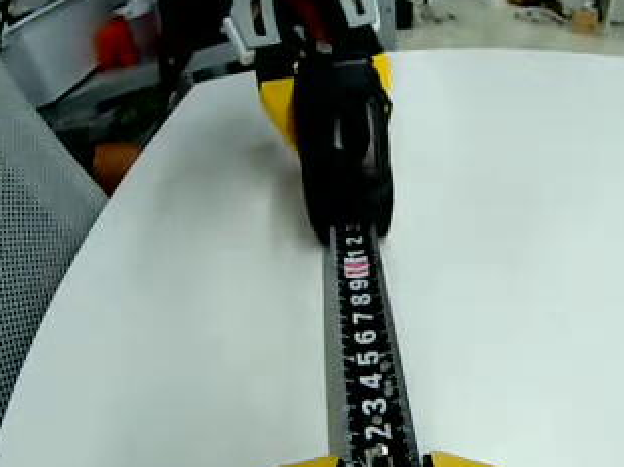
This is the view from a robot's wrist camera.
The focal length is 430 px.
The estimated depth of point [282, 455] from the camera is 13.5 centimetres.
Of the case located at [341, 156] and the blade located at [369, 377], the one in front from the camera's view is the blade.
Of the two, point [516, 421] and point [532, 244], the farther is point [532, 244].
Comparing point [164, 451] and point [49, 95], the more distant object is point [49, 95].
The nearer to the camera, of point [534, 377] and point [196, 282], is point [534, 377].
